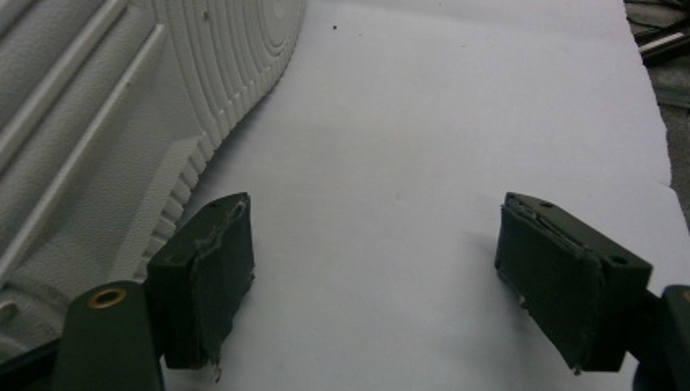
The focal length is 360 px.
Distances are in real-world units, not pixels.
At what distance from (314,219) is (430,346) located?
0.166ft

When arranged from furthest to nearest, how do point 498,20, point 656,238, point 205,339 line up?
point 498,20, point 656,238, point 205,339

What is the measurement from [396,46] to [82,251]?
0.475ft

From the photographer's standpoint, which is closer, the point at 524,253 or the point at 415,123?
the point at 524,253

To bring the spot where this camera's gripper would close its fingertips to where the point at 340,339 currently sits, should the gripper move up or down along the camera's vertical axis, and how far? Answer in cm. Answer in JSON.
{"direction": "down", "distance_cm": 3.2}

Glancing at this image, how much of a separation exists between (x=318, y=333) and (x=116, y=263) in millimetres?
52

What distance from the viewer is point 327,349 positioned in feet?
0.31

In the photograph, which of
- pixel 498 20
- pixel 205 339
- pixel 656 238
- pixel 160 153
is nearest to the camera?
pixel 205 339

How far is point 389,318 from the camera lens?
9.8 cm

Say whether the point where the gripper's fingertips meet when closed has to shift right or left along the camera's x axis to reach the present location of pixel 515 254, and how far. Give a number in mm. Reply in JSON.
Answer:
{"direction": "right", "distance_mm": 31}

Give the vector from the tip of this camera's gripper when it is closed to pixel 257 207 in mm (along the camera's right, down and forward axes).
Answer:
(-38, -2, 5)

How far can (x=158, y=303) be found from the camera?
6.0 centimetres

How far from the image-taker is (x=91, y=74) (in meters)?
0.06

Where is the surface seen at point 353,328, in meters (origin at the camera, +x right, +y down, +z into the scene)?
(0.003, 0.036, 0.097)

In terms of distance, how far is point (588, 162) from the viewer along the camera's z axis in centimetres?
12.6

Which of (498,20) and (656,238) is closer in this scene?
(656,238)

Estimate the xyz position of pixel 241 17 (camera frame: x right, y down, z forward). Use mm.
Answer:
(-31, -54, 108)

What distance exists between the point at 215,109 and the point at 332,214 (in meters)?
0.05

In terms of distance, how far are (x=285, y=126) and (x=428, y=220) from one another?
65 mm

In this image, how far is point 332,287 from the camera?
0.337ft

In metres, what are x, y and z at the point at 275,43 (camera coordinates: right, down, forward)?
(-0.027, -0.059, 0.137)

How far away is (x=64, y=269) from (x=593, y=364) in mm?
98

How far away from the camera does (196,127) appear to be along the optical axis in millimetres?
97

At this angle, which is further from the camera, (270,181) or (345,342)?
(270,181)

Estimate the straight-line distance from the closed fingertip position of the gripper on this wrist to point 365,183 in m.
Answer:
0.01

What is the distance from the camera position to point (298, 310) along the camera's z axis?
99mm

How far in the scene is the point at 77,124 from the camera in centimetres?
6.2
